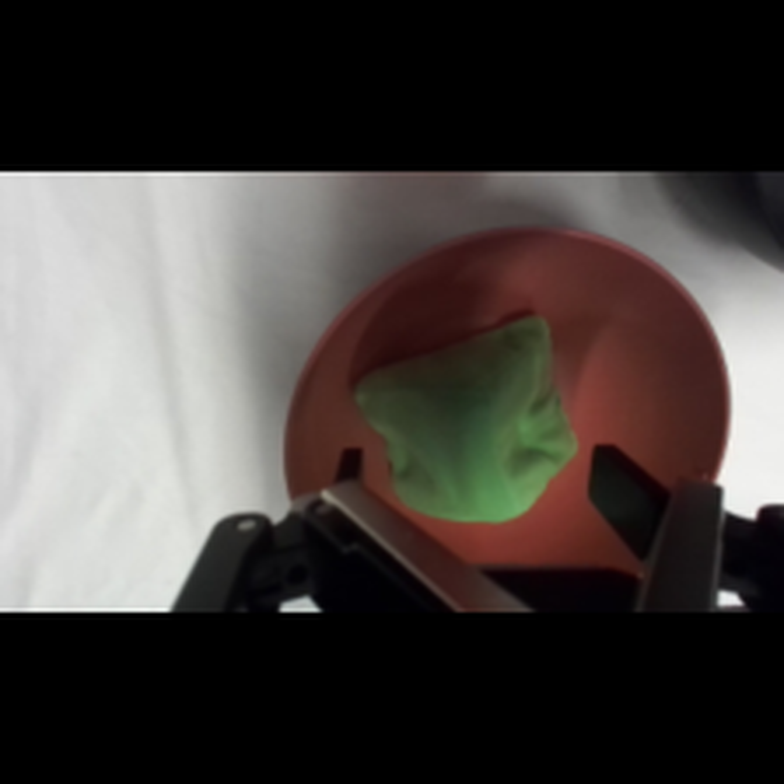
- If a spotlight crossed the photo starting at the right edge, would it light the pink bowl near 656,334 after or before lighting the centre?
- Before
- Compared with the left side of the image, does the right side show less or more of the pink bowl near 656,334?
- More
